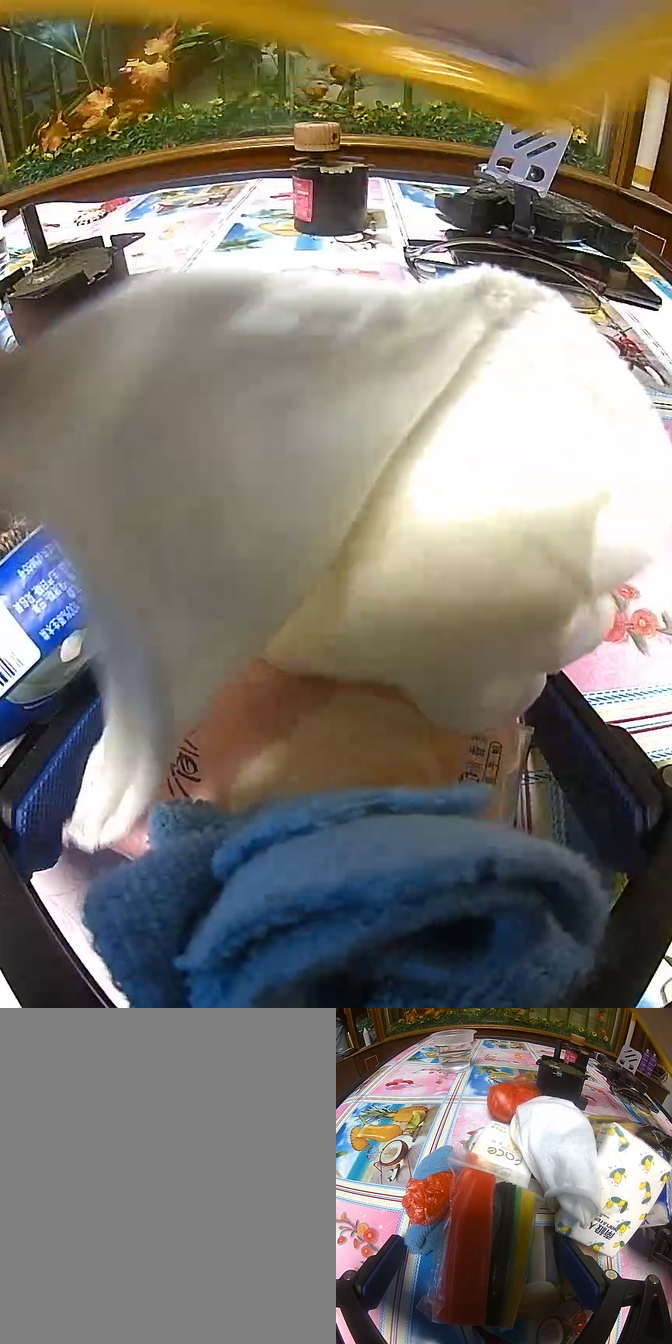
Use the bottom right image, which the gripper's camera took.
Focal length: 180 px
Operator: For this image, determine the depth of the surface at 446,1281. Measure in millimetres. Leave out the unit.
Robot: 67
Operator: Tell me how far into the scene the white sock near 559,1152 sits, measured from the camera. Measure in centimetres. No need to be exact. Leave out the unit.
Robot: 9
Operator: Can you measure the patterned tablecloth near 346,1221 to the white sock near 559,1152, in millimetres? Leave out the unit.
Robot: 164
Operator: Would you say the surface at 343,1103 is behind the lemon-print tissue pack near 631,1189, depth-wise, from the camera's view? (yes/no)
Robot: Yes.
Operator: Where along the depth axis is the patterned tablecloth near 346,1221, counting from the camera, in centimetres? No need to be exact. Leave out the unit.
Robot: 10
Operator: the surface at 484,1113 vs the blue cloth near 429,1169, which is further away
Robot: surface at 484,1113
